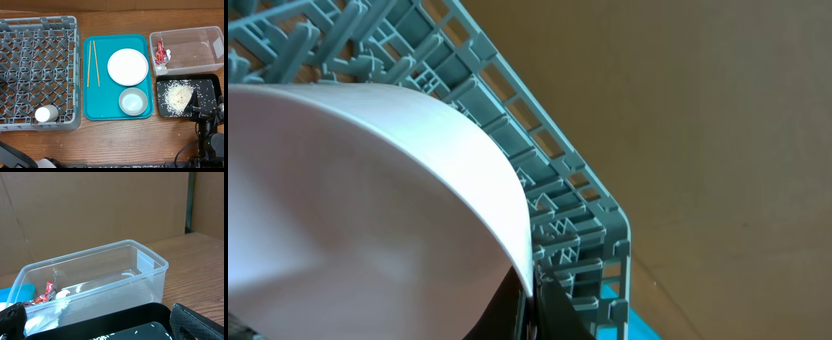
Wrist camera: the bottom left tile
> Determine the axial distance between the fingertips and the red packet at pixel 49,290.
0.240m.
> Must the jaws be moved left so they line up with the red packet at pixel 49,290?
Yes.
